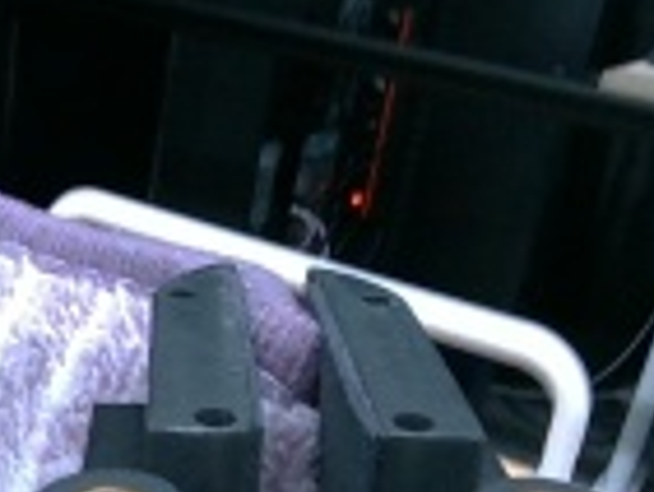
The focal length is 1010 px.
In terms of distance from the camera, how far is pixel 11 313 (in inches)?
4.88

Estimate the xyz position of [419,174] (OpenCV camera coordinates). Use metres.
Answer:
(0.185, -0.147, 2.177)

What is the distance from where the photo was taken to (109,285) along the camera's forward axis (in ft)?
0.42

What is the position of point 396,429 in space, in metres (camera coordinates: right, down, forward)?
(0.005, 0.014, 0.079)

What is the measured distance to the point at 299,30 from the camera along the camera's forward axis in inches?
50.17

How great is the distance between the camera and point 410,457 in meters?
0.08

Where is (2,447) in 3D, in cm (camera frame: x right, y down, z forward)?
(-4.0, 2.5, 11.8)

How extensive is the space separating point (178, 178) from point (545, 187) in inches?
22.60

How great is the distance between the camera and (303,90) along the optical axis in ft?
6.59

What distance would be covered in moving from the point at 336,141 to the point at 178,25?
855mm

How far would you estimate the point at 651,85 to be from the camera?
128.2cm

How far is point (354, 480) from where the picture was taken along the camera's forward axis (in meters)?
0.08

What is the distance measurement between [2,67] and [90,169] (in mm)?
220

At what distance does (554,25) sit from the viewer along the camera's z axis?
1681 mm

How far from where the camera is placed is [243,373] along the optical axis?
0.09 metres
